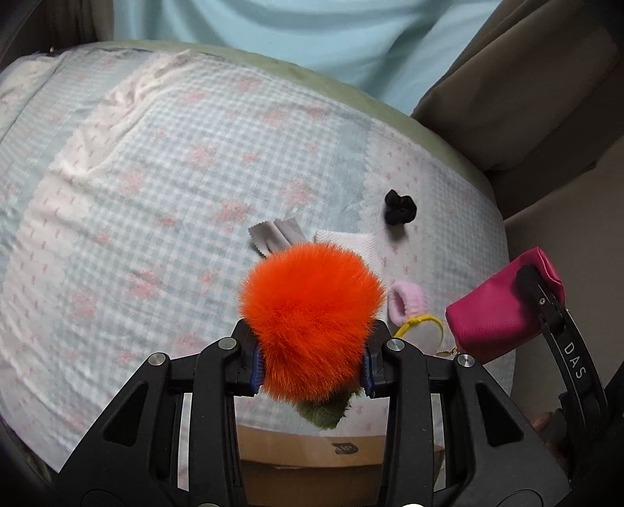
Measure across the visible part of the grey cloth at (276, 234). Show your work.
Actual span ≈ 7.1 cm
Endpoints: (254, 243), (300, 226)
Apparent span = √((300 − 254)² + (243 − 226)²) = 49 px
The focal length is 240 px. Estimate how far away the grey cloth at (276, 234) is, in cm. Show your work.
Depth = focal length × actual span / apparent span = 240 × 7.1 / 49 = 34.8 cm
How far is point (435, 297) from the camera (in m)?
0.400
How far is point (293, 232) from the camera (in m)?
0.341
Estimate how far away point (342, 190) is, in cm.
40.5
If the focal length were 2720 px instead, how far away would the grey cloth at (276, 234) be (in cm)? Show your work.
Depth = focal length × actual span / apparent span = 2720 × 7.1 / 49 = 394.1 cm
